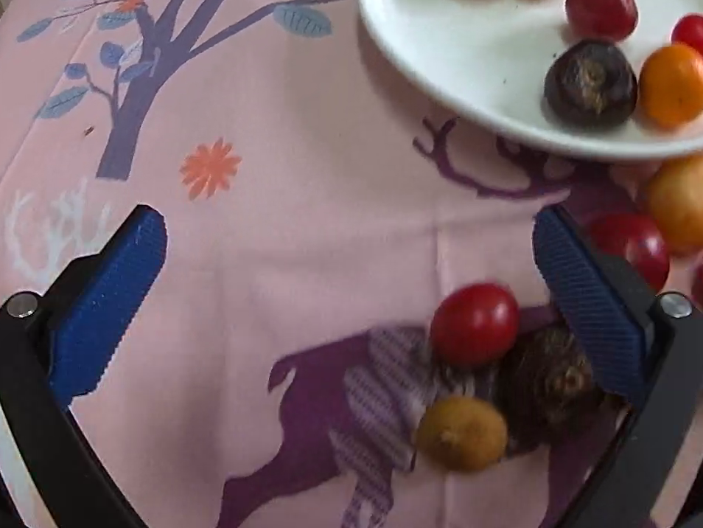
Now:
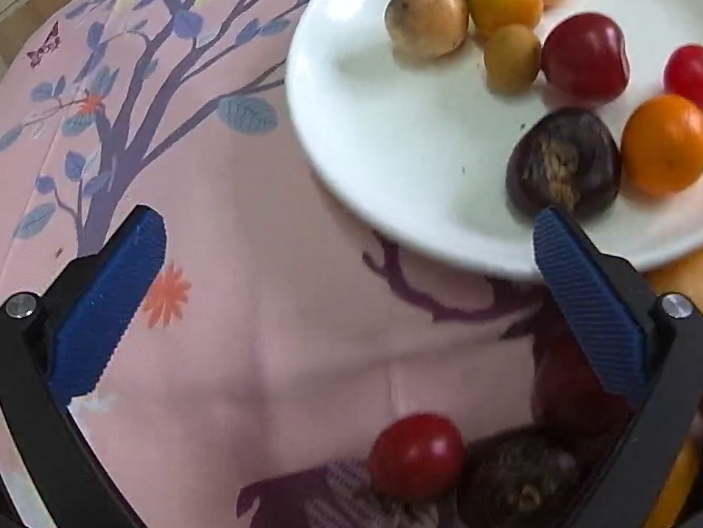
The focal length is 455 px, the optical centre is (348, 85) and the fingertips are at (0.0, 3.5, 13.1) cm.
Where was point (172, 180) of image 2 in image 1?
[222, 69]
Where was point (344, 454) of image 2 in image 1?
[388, 318]
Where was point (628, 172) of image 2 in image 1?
[643, 97]
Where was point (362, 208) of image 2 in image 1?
[423, 89]
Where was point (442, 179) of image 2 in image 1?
[486, 84]
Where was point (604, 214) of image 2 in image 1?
[620, 128]
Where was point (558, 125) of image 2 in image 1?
[590, 50]
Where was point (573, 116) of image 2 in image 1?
[601, 45]
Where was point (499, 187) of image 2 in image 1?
[535, 95]
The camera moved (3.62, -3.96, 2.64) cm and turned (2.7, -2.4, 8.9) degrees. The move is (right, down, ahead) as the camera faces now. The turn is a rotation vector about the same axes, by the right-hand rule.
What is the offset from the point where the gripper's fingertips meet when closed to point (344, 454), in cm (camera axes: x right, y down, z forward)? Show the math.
In image 1: (388, 318)
Lens distortion: too large to triangulate
Depth by eye ≈ 12.1 cm
Right of the camera ≈ -0.1 cm
Down from the camera ≈ 13.0 cm
Offset = (right, down, depth) - fingertips = (-0.1, 13.0, 12.1) - (0.0, 3.5, 13.1) = (-0.1, 9.5, -1.0) cm
If I closed now, would that point be between the fingertips? no
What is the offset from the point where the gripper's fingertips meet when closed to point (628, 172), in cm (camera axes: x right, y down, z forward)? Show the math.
In image 1: (643, 97)
Lens distortion: too large to triangulate
Depth by eye ≈ 13.7 cm
Right of the camera ≈ 9.9 cm
Down from the camera ≈ 3.1 cm
Offset = (right, down, depth) - fingertips = (9.9, 3.1, 13.7) - (0.0, 3.5, 13.1) = (9.9, -0.4, 0.6) cm
If I closed now, would that point be between the fingertips? no
